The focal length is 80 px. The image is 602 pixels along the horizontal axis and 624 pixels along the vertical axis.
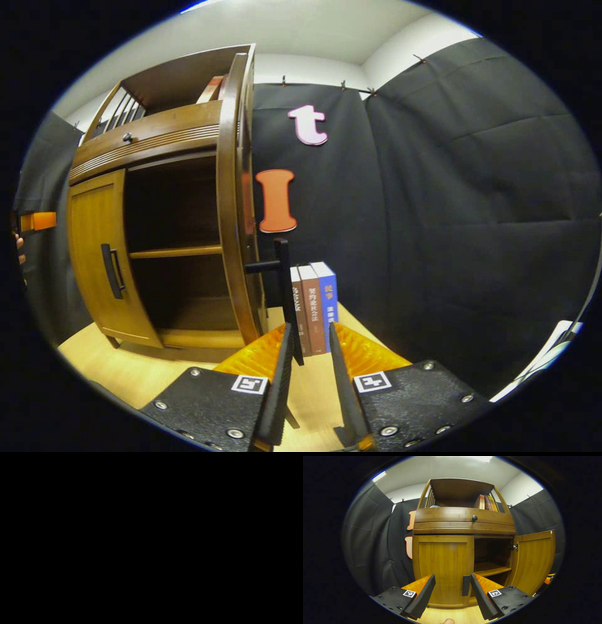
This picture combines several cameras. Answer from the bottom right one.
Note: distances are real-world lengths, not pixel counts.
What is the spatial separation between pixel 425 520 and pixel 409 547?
1.969 feet

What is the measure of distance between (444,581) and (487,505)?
637 mm

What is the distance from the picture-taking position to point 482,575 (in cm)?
30.8

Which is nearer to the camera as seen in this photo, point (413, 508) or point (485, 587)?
point (485, 587)

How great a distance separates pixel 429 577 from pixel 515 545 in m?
0.424

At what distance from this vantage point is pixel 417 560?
0.292m

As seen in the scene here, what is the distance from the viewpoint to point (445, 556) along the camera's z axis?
0.999 feet

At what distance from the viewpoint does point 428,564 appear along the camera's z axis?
0.970 feet

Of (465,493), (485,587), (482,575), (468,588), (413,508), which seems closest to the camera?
(485,587)

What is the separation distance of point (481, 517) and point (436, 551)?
0.869ft

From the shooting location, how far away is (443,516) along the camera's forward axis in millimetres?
312

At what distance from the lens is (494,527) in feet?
1.017

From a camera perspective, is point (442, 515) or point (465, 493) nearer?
point (442, 515)

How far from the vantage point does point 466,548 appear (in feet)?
1.017

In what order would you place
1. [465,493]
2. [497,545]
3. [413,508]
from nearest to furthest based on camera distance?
[497,545]
[465,493]
[413,508]

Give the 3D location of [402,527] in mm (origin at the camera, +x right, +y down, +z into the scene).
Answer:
(-636, -205, 790)

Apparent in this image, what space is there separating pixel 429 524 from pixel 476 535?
210mm

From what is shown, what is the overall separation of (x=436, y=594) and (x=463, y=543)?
1.078 feet

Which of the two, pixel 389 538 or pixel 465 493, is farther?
pixel 389 538

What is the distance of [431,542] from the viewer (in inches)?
11.88

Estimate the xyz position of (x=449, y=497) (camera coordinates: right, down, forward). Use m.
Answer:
(-0.025, -0.542, 0.692)

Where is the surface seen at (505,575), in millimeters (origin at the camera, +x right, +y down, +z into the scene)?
(352, 255, 350)

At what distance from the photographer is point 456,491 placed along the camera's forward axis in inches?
23.31
